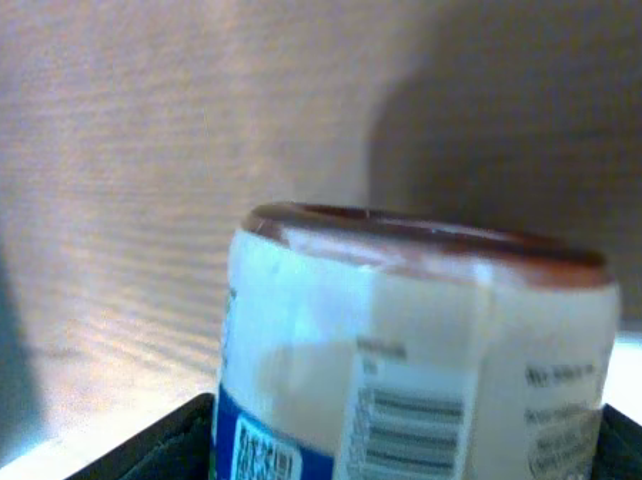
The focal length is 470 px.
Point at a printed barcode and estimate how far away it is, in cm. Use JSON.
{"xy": [404, 453], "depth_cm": 6.2}
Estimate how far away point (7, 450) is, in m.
0.237
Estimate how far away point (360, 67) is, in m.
0.117
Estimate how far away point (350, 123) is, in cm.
12.2
